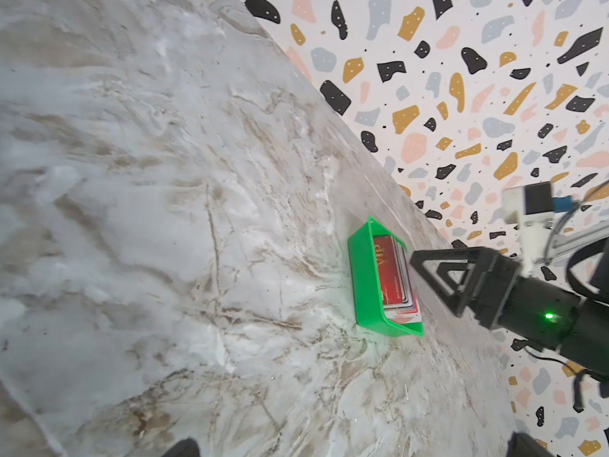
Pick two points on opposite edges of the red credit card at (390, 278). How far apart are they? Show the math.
Actual size ~ 8.8 cm
Endpoints: (384, 235), (395, 304)
Size in the image = sqrt((395 - 384)**2 + (304 - 235)**2) = 70 px
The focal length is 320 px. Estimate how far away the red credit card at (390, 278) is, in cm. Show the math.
Distance from the camera = focal length * actual size / size in the image = 320 * 8.8 / 70 = 40.2 cm
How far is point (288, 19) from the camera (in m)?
0.437
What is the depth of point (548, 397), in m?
0.763
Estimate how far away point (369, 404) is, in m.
0.326
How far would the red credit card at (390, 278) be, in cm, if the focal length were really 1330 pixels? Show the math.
Distance from the camera = focal length * actual size / size in the image = 1330 * 8.8 / 70 = 167.2 cm
